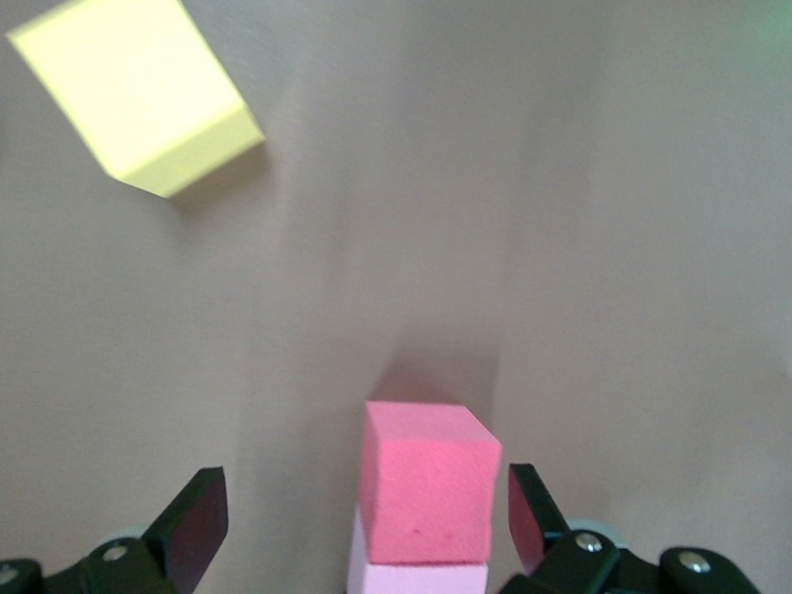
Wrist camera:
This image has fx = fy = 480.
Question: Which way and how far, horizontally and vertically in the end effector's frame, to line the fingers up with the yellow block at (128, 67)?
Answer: 9.3 cm left, 14.6 cm up

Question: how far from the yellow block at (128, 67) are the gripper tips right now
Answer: Roughly 17.7 cm

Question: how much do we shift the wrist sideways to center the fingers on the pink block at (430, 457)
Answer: 2.5 cm right

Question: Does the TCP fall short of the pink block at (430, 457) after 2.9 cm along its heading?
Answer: Yes

